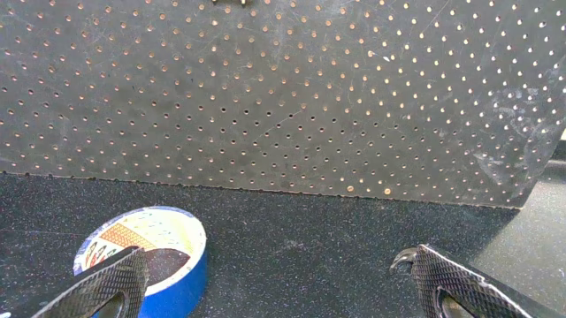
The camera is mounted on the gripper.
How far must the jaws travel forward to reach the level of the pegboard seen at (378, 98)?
Around 24.4 cm forward.
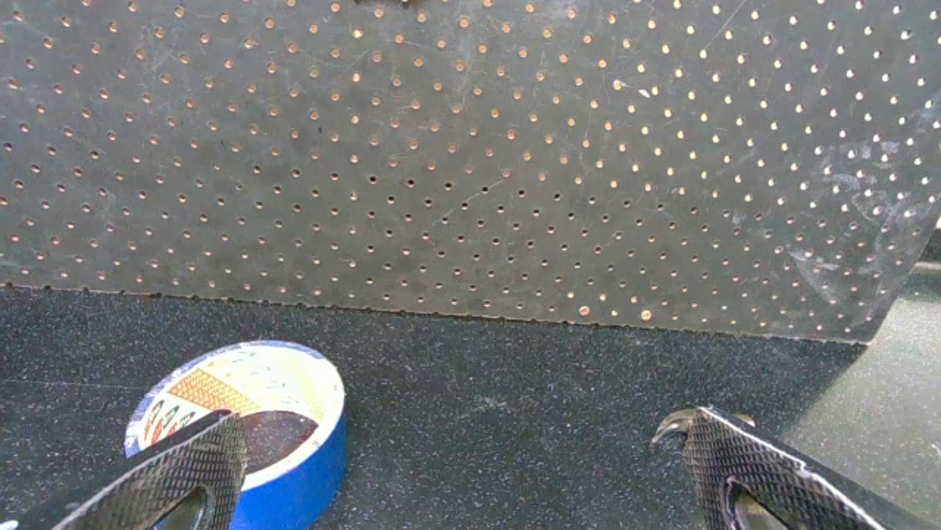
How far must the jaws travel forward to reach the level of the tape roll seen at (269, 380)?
Around 12.3 cm forward.
